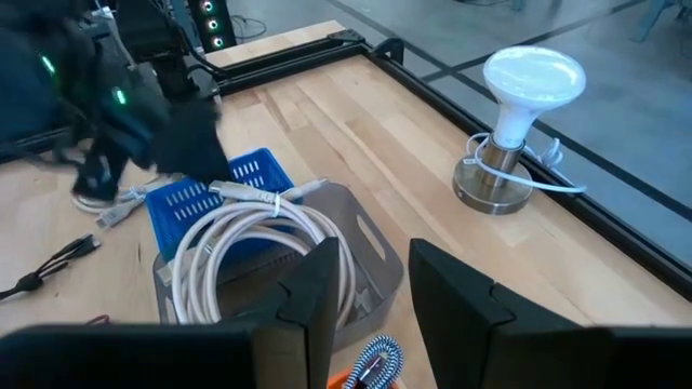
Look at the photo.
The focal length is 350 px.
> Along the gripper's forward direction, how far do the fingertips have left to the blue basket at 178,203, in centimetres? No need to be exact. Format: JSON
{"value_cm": 30}
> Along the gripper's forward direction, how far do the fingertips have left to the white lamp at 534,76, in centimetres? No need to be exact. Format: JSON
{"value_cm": 26}
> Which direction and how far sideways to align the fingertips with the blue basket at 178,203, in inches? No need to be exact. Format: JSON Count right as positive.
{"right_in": -8}
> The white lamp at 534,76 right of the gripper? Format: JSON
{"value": true}
